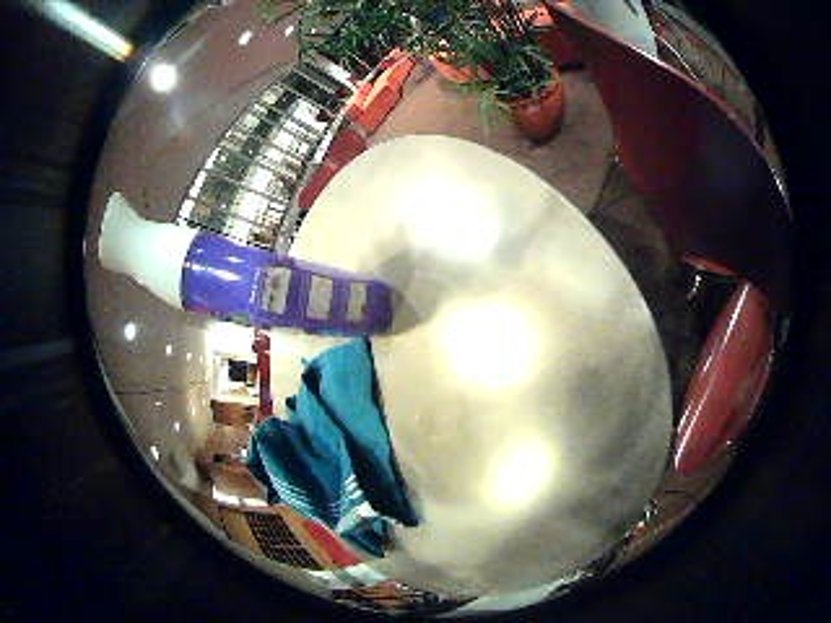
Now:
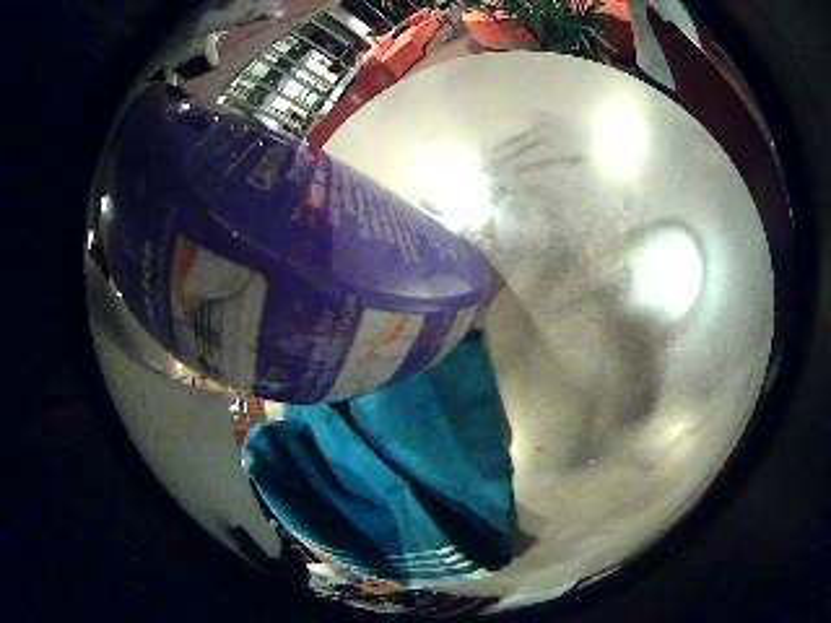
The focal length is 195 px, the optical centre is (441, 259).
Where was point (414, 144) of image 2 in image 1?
[350, 223]
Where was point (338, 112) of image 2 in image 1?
[321, 175]
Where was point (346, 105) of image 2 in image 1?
[326, 168]
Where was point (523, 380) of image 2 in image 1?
[380, 357]
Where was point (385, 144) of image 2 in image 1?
[338, 220]
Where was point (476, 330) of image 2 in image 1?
[362, 332]
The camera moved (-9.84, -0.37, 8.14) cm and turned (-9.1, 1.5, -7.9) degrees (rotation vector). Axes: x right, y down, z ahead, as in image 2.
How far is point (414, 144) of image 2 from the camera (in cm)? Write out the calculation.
Match in image 1: (350, 223)
Lens distortion: too large to triangulate
Depth ≈ 15.6 cm
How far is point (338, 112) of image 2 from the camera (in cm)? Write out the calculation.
Match in image 1: (321, 175)
Lens distortion: too large to triangulate
Depth ≈ 52.7 cm
